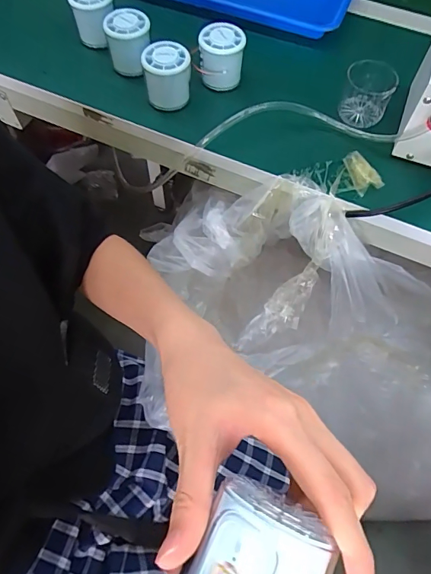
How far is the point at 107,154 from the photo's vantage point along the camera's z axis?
1.343 metres

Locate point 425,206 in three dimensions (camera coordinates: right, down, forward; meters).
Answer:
(0.230, -0.088, 0.462)

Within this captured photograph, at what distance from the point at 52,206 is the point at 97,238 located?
6.2cm

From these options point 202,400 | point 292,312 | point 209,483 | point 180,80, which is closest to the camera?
point 209,483

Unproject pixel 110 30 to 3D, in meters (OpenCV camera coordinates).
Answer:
(-0.131, -0.319, 0.526)

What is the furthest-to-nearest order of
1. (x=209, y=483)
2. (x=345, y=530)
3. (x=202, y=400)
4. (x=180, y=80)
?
(x=180, y=80), (x=202, y=400), (x=209, y=483), (x=345, y=530)

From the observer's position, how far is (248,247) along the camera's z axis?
1.865 feet

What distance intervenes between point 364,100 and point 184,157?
24.2 cm

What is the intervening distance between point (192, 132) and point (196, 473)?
1.416 feet

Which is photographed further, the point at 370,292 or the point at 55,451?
the point at 370,292

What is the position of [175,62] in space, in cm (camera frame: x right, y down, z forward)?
(-4.7, -26.6, 49.9)

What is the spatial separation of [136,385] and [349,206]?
347 mm

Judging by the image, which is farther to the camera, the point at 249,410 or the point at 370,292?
the point at 370,292

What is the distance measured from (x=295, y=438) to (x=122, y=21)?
548 mm

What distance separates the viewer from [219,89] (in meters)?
0.560

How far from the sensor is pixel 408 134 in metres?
0.471

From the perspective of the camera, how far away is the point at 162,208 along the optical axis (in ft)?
4.476

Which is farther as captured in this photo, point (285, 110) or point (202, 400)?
point (285, 110)

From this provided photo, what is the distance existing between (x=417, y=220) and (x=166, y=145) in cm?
31.3

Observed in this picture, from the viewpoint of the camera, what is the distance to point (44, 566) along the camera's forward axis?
44.7cm

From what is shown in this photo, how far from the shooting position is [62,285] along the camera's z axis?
0.362 metres

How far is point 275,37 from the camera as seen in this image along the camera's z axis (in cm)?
62.2

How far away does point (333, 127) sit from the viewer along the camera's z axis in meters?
0.521
